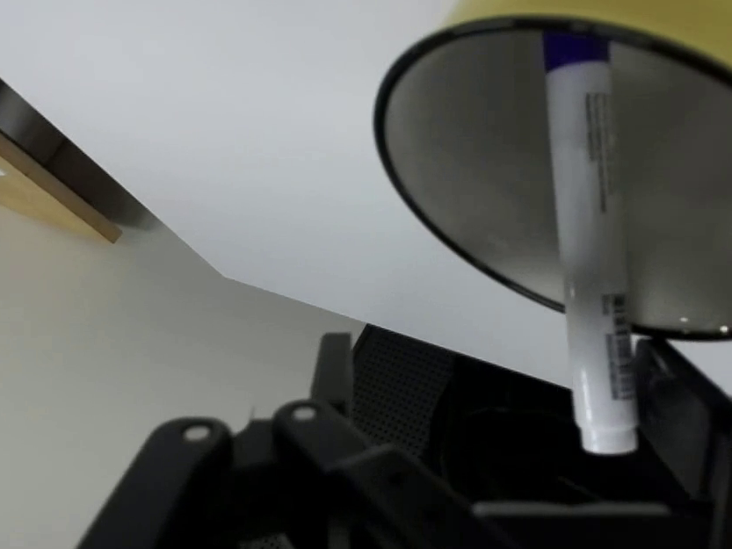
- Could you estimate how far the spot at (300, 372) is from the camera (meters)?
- Estimated at 1.179 m.
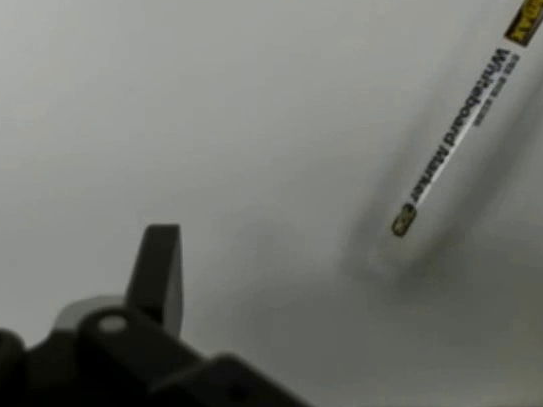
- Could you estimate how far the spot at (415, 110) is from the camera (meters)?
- Estimated at 0.197 m.
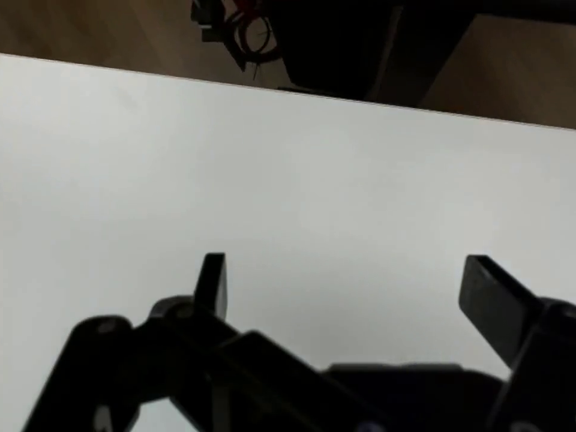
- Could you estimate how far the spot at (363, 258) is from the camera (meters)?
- Estimated at 0.451 m.
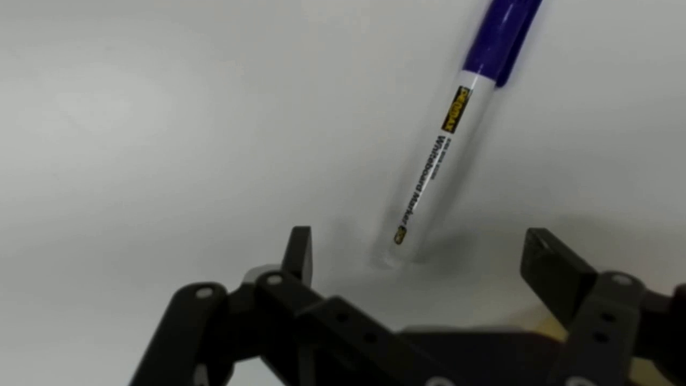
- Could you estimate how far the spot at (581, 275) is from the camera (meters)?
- Estimated at 0.124 m.
